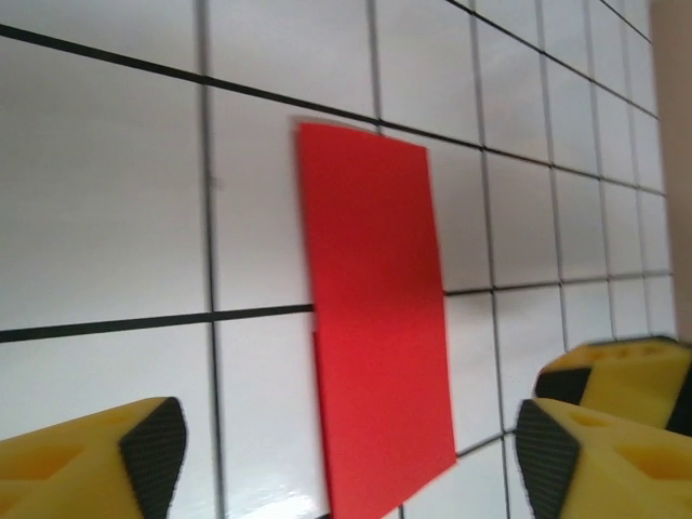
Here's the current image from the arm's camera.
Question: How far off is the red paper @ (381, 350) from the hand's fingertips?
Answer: My estimate: 0.139 m.

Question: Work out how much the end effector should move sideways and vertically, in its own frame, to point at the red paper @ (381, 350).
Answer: The gripper should go 0.018 m to the right and 0.073 m down.

